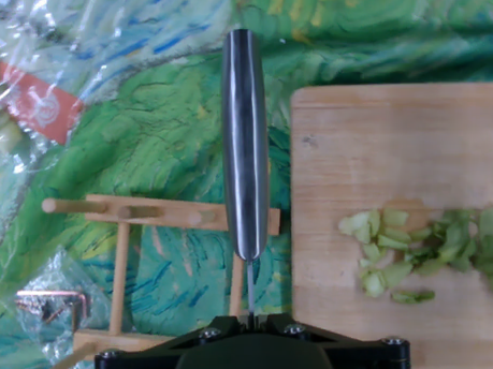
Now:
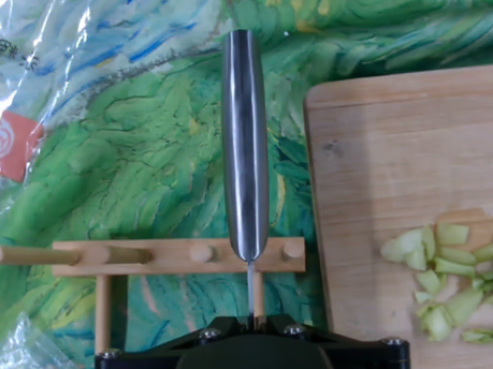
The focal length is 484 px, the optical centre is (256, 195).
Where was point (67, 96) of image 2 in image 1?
[102, 79]
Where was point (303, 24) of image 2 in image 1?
[297, 32]
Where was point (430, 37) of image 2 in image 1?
[398, 55]
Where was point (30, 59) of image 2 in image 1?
[74, 46]
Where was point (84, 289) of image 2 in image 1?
[108, 231]
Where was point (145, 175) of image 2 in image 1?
[160, 148]
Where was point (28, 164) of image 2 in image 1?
[69, 131]
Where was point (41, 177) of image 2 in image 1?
[79, 143]
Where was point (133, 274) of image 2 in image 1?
[146, 224]
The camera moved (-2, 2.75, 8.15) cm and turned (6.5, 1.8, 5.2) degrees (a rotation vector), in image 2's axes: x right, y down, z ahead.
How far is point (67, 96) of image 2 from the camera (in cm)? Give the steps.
In image 1: (102, 79)
Lens distortion: small
Corrected for the turn = (102, 79) rotated by (-6.5, -1.8, -5.2) degrees = (81, 150)
Shift in y = 150 - 96 = 54 px
Pixels from centre = 150 - 195 = -45 px
Depth = (focal length * move down - pixels from centre * move ahead) / shift = (484 * 2.75 - (-45) * 8.15) / 54 = (1331 - (-366.75)) / 54 = 1697.75 / 54 = 31.4 cm
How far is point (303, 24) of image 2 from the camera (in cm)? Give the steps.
In image 1: (297, 32)
Lens distortion: small
Corrected for the turn = (297, 32) rotated by (-6.5, -1.8, -5.2) degrees = (269, 89)
Shift in y = 89 - 24 = 65 px
Pixels from centre = 89 - 195 = -106 px
Depth = (focal length * move down - pixels from centre * move ahead) / shift = (484 * 2.75 - (-106) * 8.15) / 65 = (1331 - (-863.9)) / 65 = 2194.9 / 65 = 33.8 cm
